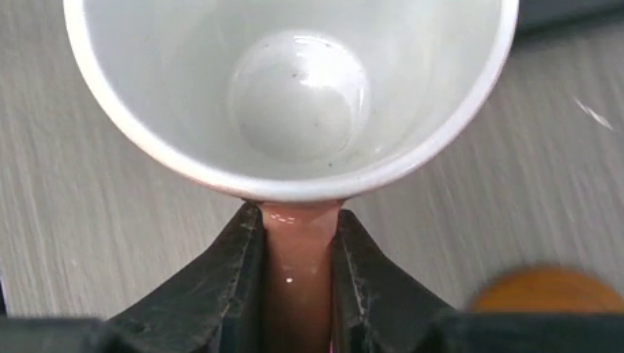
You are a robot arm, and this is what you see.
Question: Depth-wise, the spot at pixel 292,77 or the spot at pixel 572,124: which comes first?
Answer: the spot at pixel 292,77

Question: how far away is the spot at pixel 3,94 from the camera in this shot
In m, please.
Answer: about 0.367 m

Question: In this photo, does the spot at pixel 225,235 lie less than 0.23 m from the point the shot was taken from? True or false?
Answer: true

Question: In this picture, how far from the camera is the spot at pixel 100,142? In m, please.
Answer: about 0.363 m

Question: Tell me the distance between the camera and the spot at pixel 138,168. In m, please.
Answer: about 0.362 m

